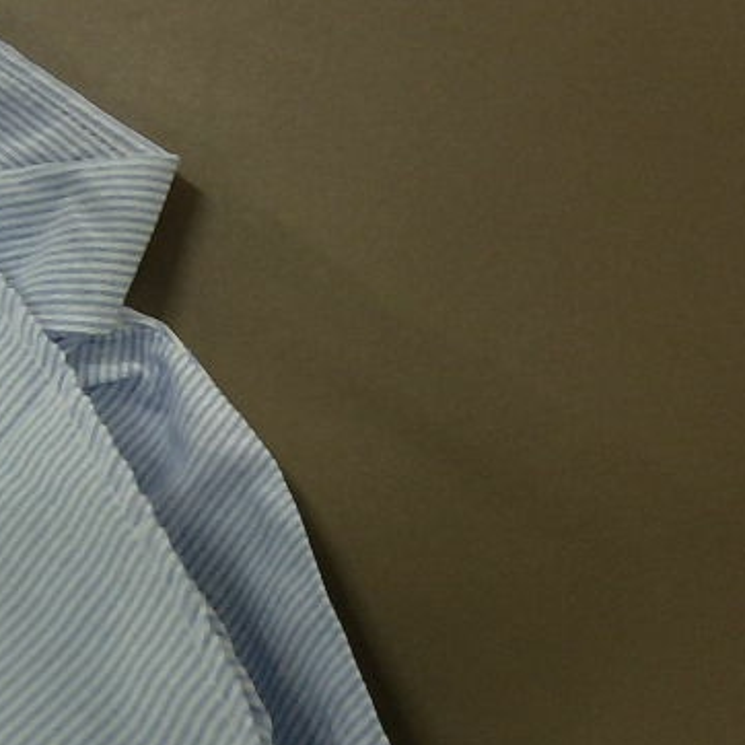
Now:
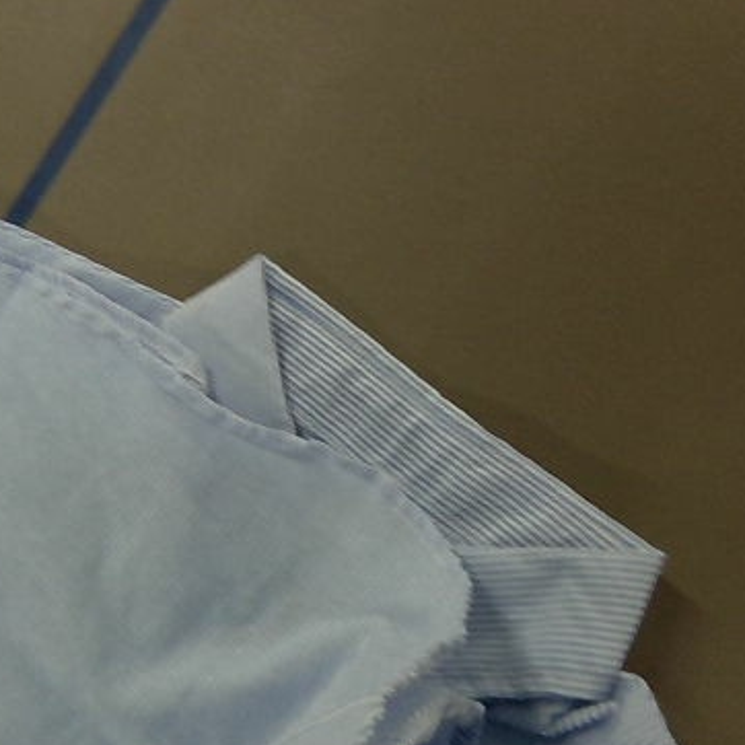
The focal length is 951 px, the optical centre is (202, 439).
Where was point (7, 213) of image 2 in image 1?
out of view
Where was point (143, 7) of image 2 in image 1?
out of view
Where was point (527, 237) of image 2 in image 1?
out of view
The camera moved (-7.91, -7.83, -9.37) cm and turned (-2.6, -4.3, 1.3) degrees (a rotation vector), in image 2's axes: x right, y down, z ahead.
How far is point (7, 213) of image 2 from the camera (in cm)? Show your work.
In image 1: out of view, so can't triangulate
Depth ~ 38.2 cm
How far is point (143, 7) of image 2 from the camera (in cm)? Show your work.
In image 1: out of view, so can't triangulate
Depth ~ 37.0 cm
